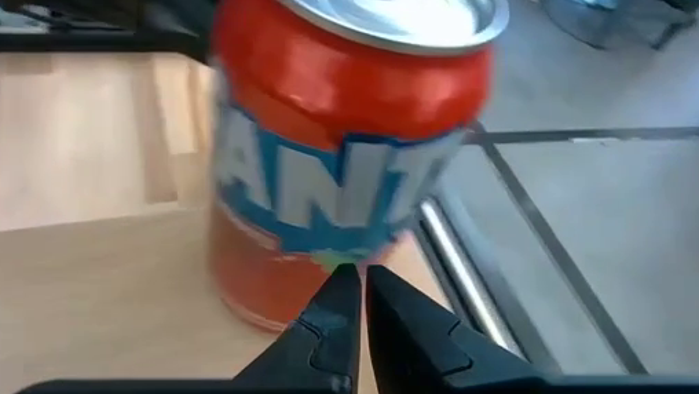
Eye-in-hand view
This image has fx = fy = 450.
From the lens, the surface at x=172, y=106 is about 43.2 cm away.
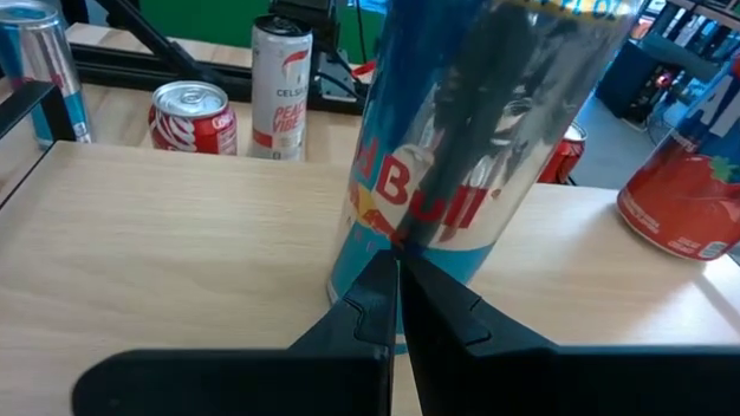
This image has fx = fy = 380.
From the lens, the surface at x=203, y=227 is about 18.0 cm away.
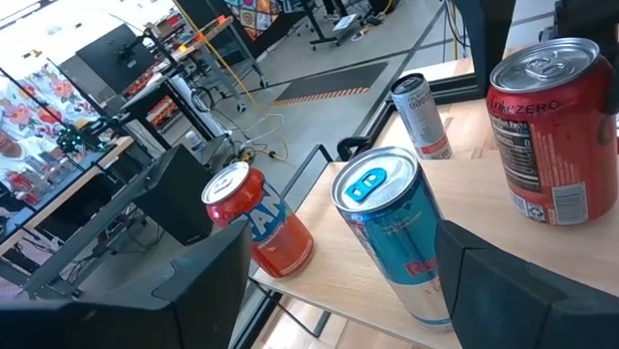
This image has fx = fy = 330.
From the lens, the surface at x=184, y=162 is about 258.2 cm away.
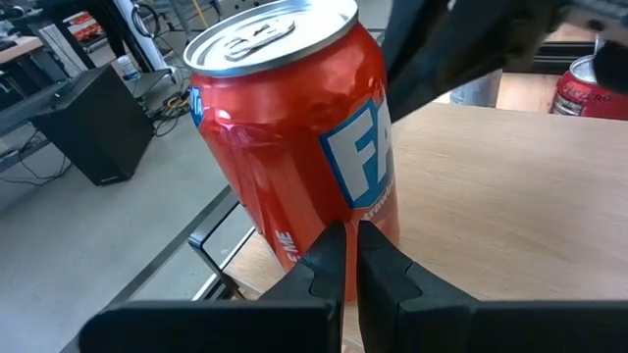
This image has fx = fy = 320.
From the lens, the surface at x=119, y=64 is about 296.3 cm away.
